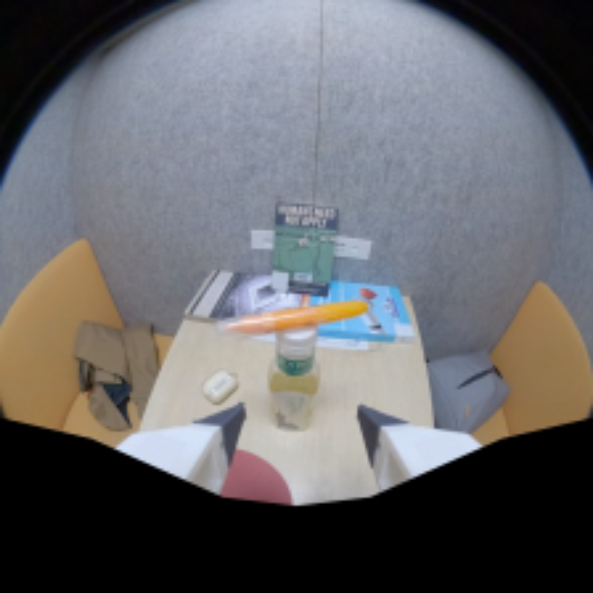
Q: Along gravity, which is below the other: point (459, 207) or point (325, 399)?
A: Point (325, 399)
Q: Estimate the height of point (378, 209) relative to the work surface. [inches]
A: 9.1 inches
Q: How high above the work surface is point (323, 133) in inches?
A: 15.6 inches
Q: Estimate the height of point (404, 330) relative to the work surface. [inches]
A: 0.9 inches
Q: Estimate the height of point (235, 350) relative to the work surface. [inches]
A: 0.0 inches
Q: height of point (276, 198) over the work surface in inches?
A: 9.3 inches
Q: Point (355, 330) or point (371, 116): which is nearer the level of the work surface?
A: Point (355, 330)
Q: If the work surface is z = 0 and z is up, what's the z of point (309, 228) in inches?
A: 7.0 inches
